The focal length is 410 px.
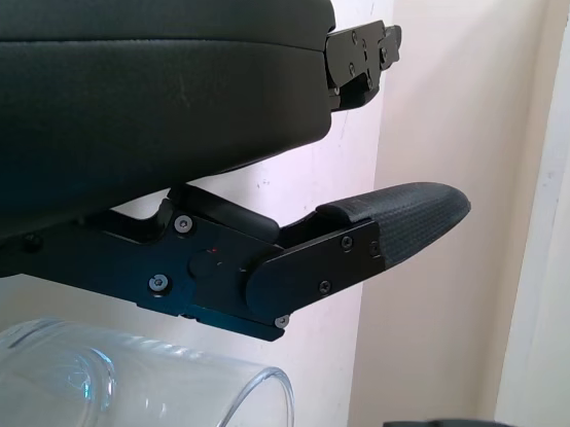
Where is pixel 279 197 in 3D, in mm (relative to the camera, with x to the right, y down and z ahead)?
(-4, -11, 271)

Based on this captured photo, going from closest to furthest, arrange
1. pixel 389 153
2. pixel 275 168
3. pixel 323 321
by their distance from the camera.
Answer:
pixel 275 168
pixel 323 321
pixel 389 153

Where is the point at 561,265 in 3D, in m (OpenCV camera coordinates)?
(0.343, 0.065, 0.488)

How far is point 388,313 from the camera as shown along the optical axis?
1.877 ft

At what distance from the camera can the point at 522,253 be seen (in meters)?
0.415

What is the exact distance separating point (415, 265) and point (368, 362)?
0.163m

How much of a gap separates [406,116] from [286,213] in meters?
0.310

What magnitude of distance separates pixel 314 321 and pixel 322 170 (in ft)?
0.443

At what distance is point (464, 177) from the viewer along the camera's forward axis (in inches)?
20.22

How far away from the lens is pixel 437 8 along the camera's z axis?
0.484m

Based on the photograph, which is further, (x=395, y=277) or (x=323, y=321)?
(x=395, y=277)

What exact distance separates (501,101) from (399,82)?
124 millimetres

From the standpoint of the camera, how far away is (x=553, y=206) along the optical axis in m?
0.397

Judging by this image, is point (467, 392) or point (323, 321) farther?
point (467, 392)

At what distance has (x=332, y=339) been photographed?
425mm

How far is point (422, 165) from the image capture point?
525mm

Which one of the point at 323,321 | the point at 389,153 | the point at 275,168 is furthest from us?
the point at 389,153

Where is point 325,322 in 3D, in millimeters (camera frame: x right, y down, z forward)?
(40, 108, 396)

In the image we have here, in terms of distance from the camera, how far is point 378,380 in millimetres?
590

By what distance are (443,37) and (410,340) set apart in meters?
0.403

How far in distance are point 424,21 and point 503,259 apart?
0.315 meters

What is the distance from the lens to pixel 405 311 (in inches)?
22.21
